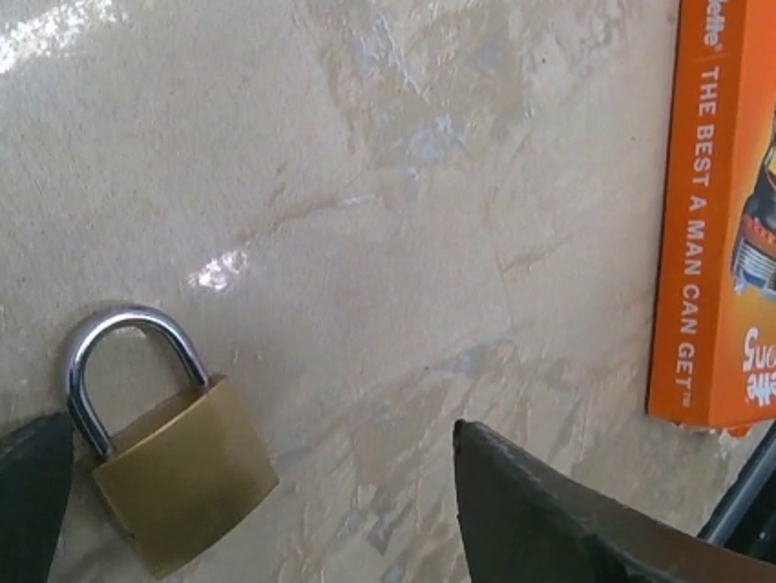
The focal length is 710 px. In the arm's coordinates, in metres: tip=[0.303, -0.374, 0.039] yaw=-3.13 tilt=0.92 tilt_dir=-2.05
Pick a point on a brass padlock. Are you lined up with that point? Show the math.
Brass padlock: at (187, 470)
Where the gripper would land, going straight down: (225, 424)
Gap right in the image: about -0.009 m
Gap up in the image: about -0.010 m
Image right, in the arm's axes = (cos(yaw), sin(yaw)) = (cos(-3.13), sin(-3.13)) = (-1.000, -0.012)
Image up, in the arm's axes = (-sin(yaw), cos(yaw)) = (0.012, -1.000)
Move = gap right * image right + gap up * image up = -0.009 * (-1.000, -0.012) + (-0.010) * (0.012, -1.000) = (0.009, 0.010) m
New position = tip + move = (0.303, -0.374) + (0.009, 0.010) = (0.312, -0.364) m
Length of the move = sqrt(0.009^2 + 0.010^2) = 0.013 m
Lined up (within 0.02 m)? 0.013 < 0.02, so yes
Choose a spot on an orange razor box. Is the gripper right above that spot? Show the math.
Orange razor box: at (767, 41)
Where the gripper would land, going straight down: (225, 424)
Gap right in the image: about 0.216 m
Gap up in the image: about 0.121 m
Image right, in the arm's axes = (cos(yaw), sin(yaw)) = (cos(-3.13), sin(-3.13)) = (-1.000, -0.012)
Image up, in the arm's axes = (-sin(yaw), cos(yaw)) = (0.012, -1.000)
Move = gap right * image right + gap up * image up = 0.216 * (-1.000, -0.012) + 0.121 * (0.012, -1.000) = (-0.215, -0.124) m
New position = tip + move = (0.303, -0.374) + (-0.215, -0.124) = (0.088, -0.498) m
Length of the move = sqrt((-0.215)^2 + (-0.124)^2) = 0.248 m
Lined up (within 0.02 m)? 0.248 >= 0.02, so no
